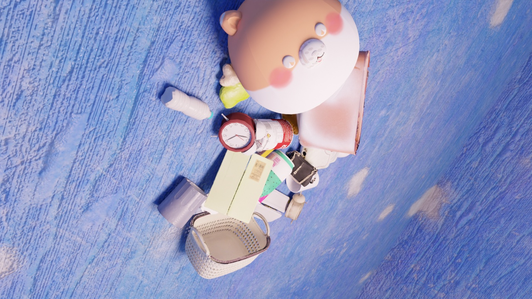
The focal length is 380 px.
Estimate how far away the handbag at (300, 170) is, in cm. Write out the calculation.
Edges: (286, 154), (313, 181)
Actual span ≈ 12.3 cm
Apparent span = √((313 - 286)² + (181 - 154)²) = 38 px
Distance = focal length · actual span / apparent span = 380 · 12.3 / 38 = 123.0 cm
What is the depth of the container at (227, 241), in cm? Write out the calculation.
Edges: (185, 245), (269, 245)
Actual span ≈ 25.3 cm
Apparent span = 269 - 185 = 84 px
Distance = focal length · actual span / apparent span = 380 · 25.3 / 84 = 114.5 cm
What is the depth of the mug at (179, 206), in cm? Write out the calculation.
Edges: (199, 187), (167, 221)
Actual span ≈ 12.1 cm
Apparent span = √((199 - 167)² + (221 - 187)²) = 47 px
Distance = focal length · actual span / apparent span = 380 · 12.1 / 47 = 97.8 cm
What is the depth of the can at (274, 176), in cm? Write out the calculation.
Edges: (294, 164), (258, 199)
Actual span ≈ 15.2 cm
Apparent span = √((294 - 258)² + (199 - 164)²) = 50 px
Distance = focal length · actual span / apparent span = 380 · 15.2 / 50 = 115.5 cm
